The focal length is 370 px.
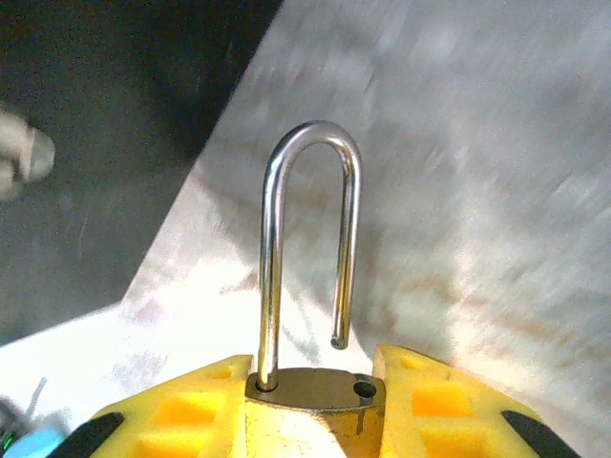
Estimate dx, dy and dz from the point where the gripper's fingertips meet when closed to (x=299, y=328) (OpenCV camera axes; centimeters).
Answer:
(-0.3, -0.6, 1.9)

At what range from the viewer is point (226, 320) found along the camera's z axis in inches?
5.25

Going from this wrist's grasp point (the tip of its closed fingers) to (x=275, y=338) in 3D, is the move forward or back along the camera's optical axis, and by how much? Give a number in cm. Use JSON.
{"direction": "back", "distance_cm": 2.0}

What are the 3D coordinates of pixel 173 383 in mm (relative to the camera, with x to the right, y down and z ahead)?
(-27, 31, 75)

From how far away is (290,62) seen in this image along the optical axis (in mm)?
92

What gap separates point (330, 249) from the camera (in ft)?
0.322

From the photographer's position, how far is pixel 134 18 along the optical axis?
2.80 inches

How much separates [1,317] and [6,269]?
0.028 metres

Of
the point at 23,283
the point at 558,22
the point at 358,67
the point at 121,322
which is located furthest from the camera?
the point at 121,322

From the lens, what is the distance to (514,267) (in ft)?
0.237

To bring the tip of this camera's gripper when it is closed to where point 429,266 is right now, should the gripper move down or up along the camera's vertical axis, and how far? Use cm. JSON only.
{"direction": "up", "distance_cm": 2.7}

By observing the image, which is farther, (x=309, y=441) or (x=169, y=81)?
(x=169, y=81)

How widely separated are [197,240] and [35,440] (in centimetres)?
27.4

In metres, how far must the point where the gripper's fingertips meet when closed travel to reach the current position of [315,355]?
0.017

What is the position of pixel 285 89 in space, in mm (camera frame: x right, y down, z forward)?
(-5, -36, 95)

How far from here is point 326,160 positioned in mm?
93

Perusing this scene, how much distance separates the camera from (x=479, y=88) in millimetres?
69

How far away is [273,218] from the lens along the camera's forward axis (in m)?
0.067

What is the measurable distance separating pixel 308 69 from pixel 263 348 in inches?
2.56

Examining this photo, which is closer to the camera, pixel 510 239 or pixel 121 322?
pixel 510 239

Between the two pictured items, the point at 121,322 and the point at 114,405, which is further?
the point at 121,322

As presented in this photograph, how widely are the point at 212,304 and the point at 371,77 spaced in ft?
0.314

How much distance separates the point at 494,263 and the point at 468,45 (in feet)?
0.138

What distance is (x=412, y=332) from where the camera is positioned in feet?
0.291

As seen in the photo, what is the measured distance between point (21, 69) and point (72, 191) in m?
0.039

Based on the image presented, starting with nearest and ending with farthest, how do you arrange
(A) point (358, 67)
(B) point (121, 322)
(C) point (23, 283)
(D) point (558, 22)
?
(D) point (558, 22), (A) point (358, 67), (C) point (23, 283), (B) point (121, 322)

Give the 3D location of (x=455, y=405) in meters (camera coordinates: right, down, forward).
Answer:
(0.028, 0.033, 0.069)
